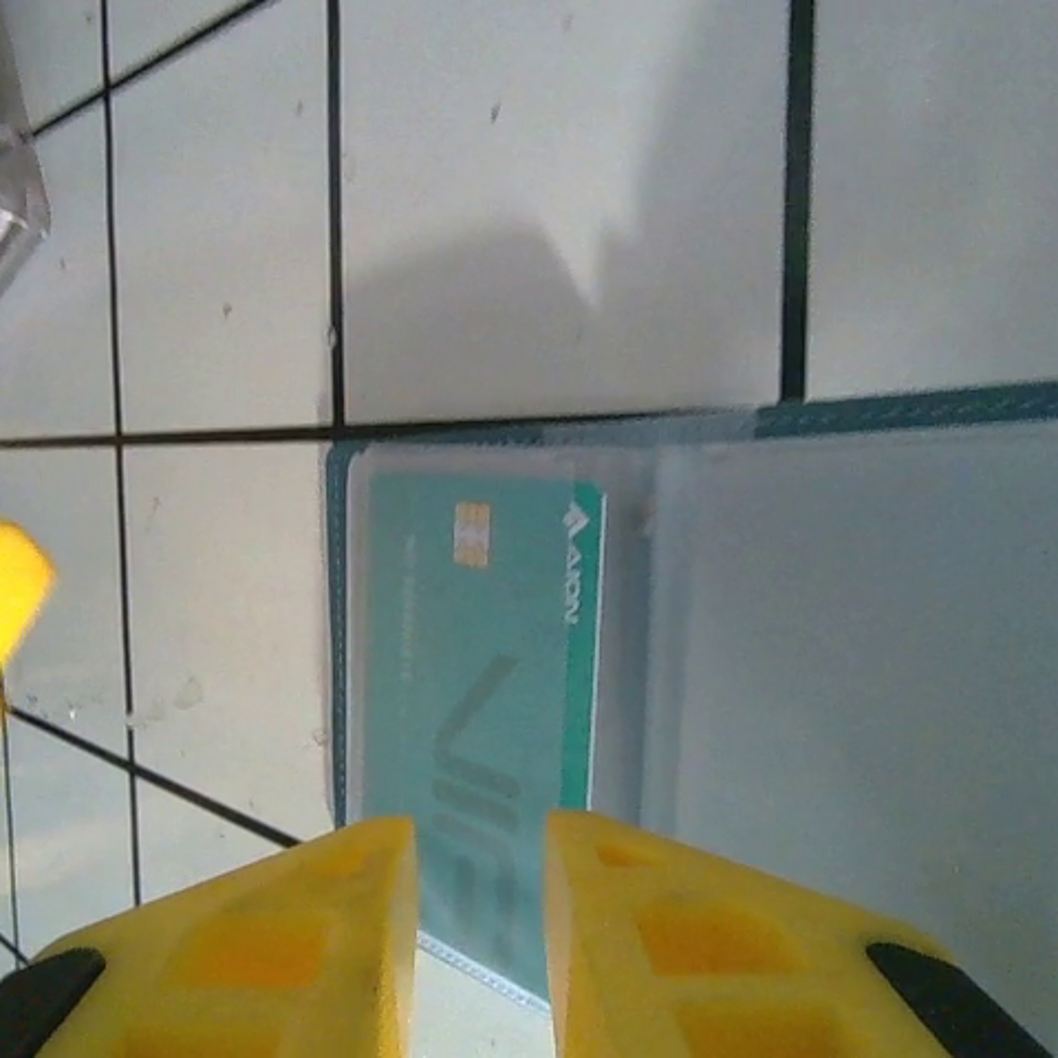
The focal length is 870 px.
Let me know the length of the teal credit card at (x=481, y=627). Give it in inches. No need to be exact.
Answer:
About 3 inches, I think.
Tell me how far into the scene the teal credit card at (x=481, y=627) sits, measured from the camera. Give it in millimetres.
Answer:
Around 155 millimetres.
